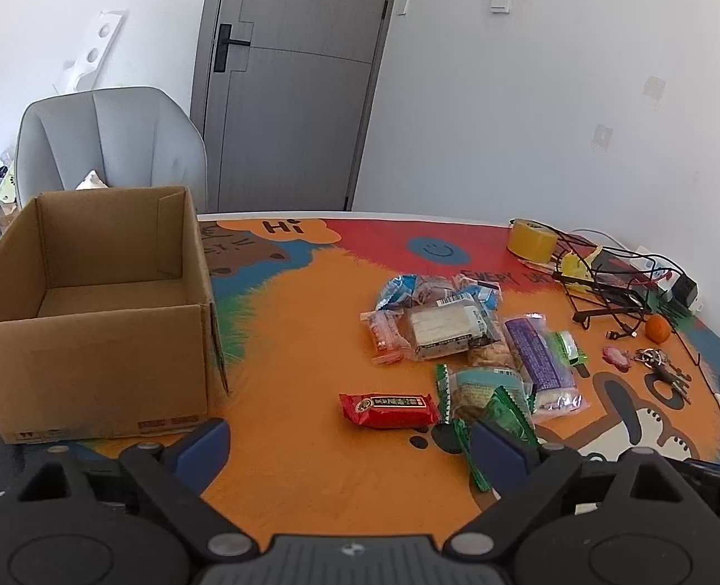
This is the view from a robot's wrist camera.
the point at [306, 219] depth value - 580 mm
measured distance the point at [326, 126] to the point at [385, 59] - 440 mm
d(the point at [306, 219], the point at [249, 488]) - 426 mm
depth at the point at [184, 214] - 332 mm
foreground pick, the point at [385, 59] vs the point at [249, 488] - The point at [249, 488]
